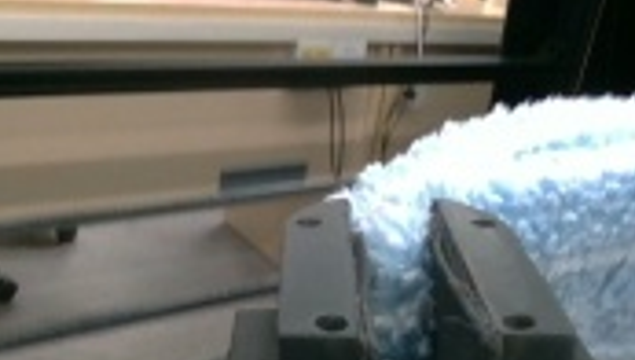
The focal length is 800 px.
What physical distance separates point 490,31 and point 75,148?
992mm

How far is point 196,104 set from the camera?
151.8 cm

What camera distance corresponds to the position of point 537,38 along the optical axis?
1.538 meters

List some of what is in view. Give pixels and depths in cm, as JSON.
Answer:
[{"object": "towel", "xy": [607, 207], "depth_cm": 12.0}]

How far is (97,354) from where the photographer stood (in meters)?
1.639

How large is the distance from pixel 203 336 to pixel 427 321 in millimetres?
1731

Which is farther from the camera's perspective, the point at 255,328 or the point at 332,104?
the point at 332,104

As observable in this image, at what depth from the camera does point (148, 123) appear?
1.471m

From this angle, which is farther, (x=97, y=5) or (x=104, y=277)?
(x=104, y=277)

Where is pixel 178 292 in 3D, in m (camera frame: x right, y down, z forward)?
(-0.341, 0.275, 1.928)

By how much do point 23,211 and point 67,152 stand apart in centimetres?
12.9

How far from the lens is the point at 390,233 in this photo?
0.103 meters

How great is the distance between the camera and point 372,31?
5.470 ft

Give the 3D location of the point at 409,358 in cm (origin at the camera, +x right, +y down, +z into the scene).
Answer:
(1.1, 2.2, 9.6)

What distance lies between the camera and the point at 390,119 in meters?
1.791

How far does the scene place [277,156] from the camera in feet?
5.499

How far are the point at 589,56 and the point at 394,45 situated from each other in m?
0.404

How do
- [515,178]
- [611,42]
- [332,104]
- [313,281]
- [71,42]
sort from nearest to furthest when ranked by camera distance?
1. [313,281]
2. [515,178]
3. [71,42]
4. [611,42]
5. [332,104]
